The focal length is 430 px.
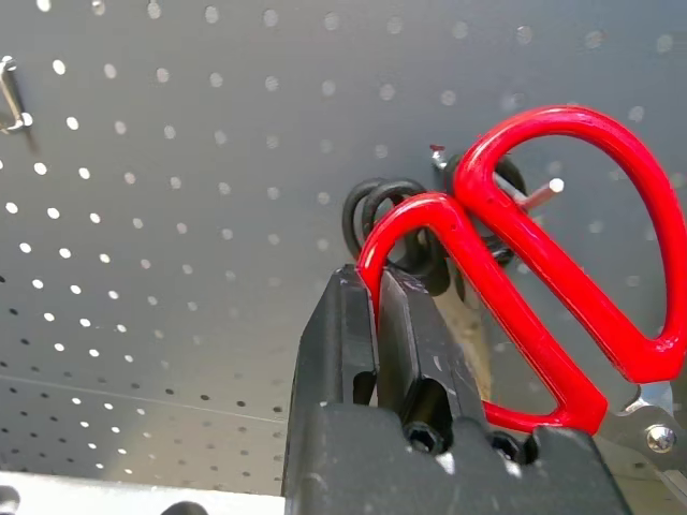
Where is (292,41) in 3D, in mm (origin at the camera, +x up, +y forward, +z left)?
(85, 162, 18)

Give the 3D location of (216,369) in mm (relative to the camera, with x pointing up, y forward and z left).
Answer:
(-65, 255, 75)

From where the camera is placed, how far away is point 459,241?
104 mm

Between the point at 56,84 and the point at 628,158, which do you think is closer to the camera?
the point at 628,158

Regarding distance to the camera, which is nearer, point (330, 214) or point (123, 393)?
point (330, 214)

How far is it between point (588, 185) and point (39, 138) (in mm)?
244

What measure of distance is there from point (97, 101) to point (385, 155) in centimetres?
12.8

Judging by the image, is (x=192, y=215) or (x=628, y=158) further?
(x=192, y=215)

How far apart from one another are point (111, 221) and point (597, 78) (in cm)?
22.4

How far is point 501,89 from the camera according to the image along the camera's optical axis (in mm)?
159

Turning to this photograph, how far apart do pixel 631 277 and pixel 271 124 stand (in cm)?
17.2

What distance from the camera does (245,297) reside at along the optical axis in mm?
225

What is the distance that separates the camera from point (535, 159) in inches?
6.66

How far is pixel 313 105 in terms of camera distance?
17.3 centimetres

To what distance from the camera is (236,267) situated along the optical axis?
0.711 feet

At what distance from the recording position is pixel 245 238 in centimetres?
20.8

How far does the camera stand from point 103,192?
207mm
